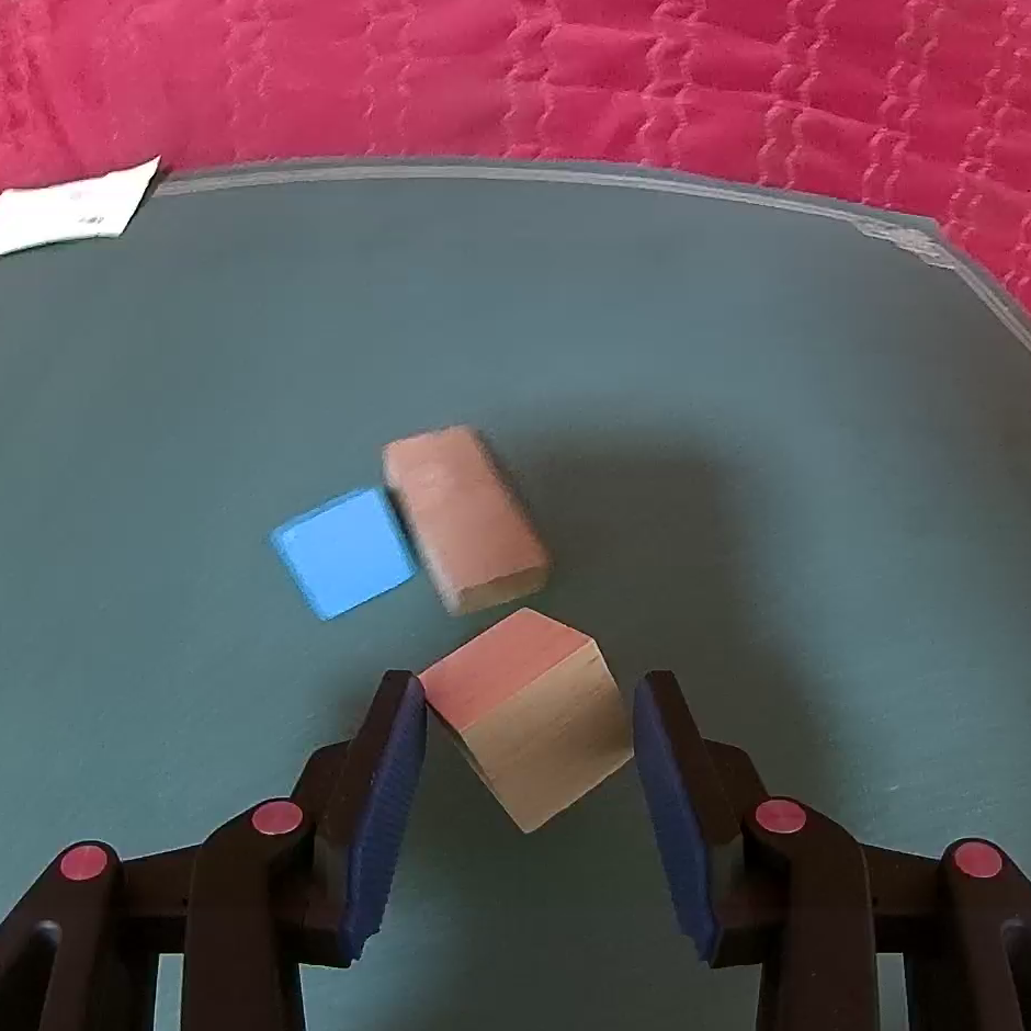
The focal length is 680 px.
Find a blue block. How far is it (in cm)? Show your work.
Pixel: (342, 551)
Opposite edges: (292, 580), (406, 530)
Span in the image = √((406 - 292)² + (580 - 530)²) = 124 px
True span ≈ 3.5 cm
Depth = focal length · true span / span in the image = 680 · 3.5 / 124 = 19.2 cm
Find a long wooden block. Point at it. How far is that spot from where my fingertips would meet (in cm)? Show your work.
Where the fingertips would meet: pixel (534, 686), depth ≈ 13.1 cm
Long wooden block: pixel (466, 532), depth ≈ 18.6 cm
Forward = object depth - fingertip depth = 18.6 - 13.1 = 5.5 cm
Right of the fingertips ≈ -1.9 cm
Down from the fingertips ≈ -2.9 cm
Distance = √(forward² + right² + down²) = √(5.5² + (-1.9)² + (-2.9)²) = 6.5 cm
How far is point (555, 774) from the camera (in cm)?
12.2
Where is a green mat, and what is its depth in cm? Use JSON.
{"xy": [93, 729], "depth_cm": 14.4}
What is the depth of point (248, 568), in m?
0.186
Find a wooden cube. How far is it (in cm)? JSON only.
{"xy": [532, 713], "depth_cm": 11.7}
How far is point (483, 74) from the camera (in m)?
0.398
